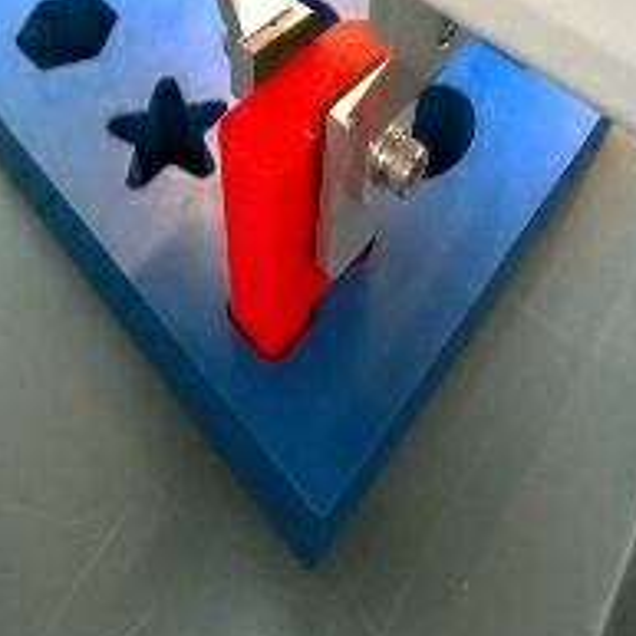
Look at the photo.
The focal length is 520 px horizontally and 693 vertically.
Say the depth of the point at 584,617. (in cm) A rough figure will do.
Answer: 18 centimeters.
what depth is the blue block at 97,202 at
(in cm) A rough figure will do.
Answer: 17 centimeters.
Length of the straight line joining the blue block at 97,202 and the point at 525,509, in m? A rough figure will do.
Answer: 0.17 meters.
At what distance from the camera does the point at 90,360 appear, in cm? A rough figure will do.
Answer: 20 centimeters.
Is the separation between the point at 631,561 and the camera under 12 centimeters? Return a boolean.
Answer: False
